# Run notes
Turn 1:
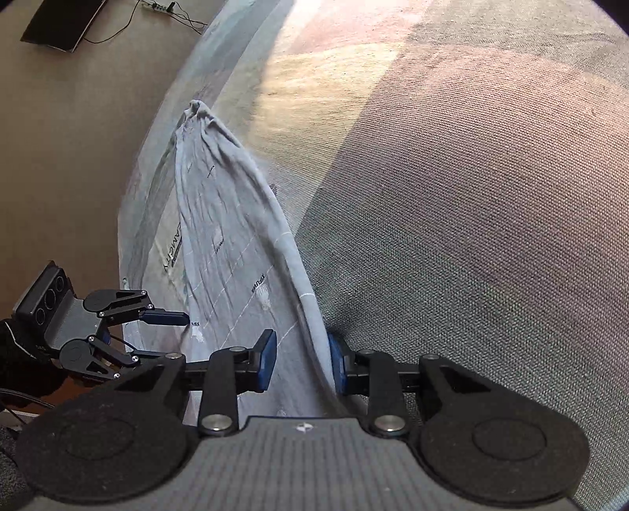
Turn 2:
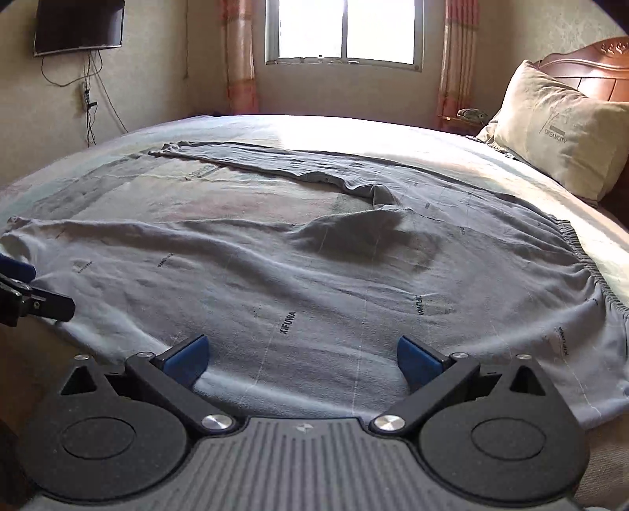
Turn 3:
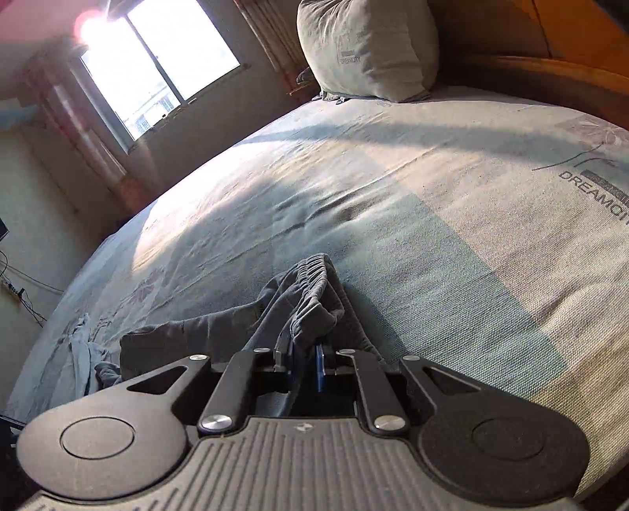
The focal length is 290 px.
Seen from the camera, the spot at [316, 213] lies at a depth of 0.363 m.
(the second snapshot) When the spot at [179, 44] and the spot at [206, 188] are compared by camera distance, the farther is the spot at [179, 44].
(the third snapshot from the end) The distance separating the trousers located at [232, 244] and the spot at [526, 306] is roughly 0.236 m.
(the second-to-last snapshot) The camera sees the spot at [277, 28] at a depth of 2.043 m.
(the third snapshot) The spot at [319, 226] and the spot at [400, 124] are 0.288 m apart.
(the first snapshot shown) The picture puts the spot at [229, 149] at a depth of 0.307 m.
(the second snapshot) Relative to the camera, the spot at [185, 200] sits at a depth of 0.333 m.
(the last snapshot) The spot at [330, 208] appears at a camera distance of 0.355 m.
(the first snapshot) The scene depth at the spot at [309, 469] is 0.045 m.
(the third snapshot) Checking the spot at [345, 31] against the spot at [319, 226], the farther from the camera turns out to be the spot at [345, 31].
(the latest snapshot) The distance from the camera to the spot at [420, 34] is 0.424 m.
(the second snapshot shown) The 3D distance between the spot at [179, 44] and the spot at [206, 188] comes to 2.610 m.
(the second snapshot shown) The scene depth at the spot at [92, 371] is 0.068 m.
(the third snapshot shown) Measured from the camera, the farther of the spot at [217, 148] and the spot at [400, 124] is the spot at [217, 148].
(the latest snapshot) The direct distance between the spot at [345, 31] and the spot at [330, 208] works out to 0.550 m.
